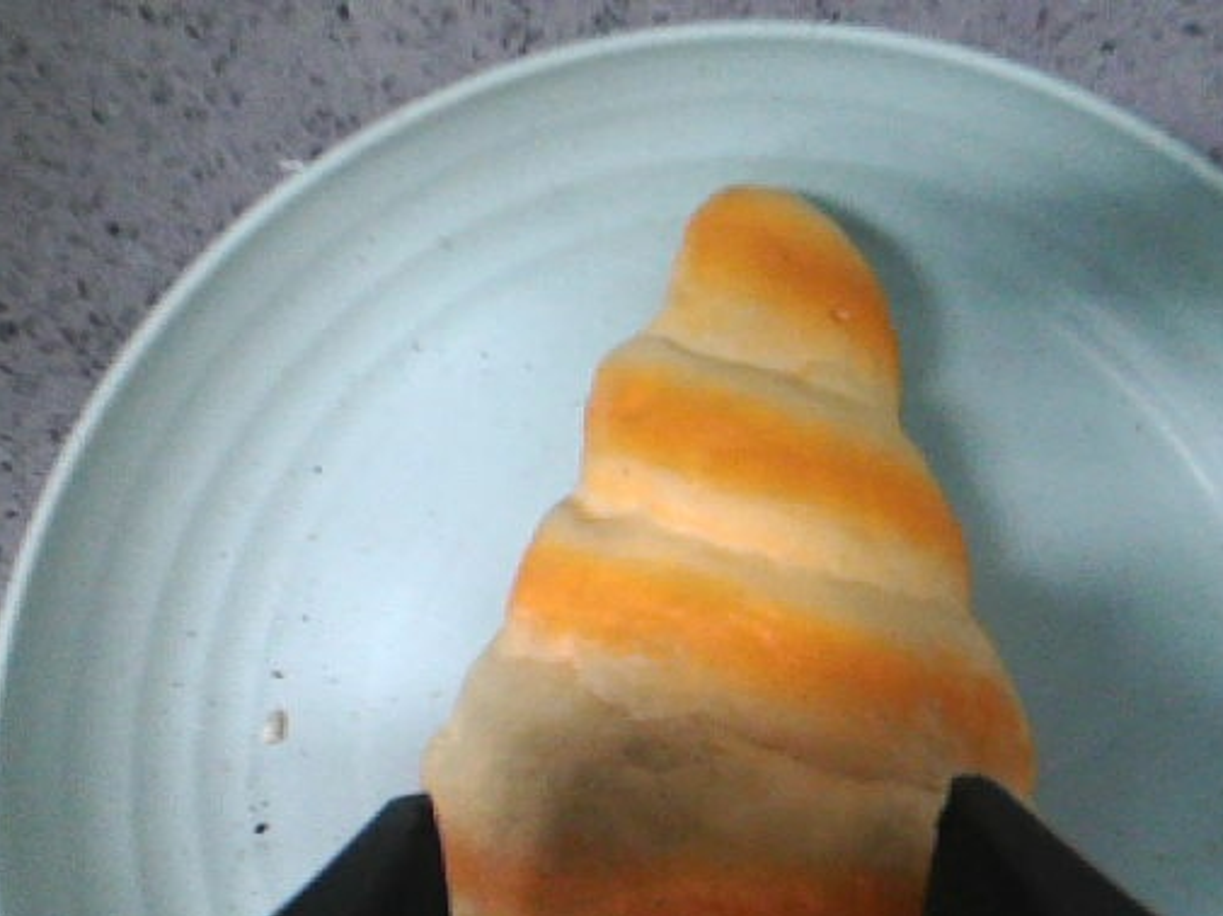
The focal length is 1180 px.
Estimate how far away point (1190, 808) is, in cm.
17.7
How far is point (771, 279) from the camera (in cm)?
15.7
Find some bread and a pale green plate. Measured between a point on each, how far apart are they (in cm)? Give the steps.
Bread: pixel (739, 703), depth ≈ 12.7 cm
Pale green plate: pixel (209, 609), depth ≈ 17.3 cm
Offset in the image plane ≈ 7.6 cm
Depth offset = 17.3 - 12.7 = 4.6 cm
Total distance = sqrt(offset in the image plane^2 + depth offset^2) = sqrt(7.6^2 + 4.6^2) = 8.9 cm
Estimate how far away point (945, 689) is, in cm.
13.6
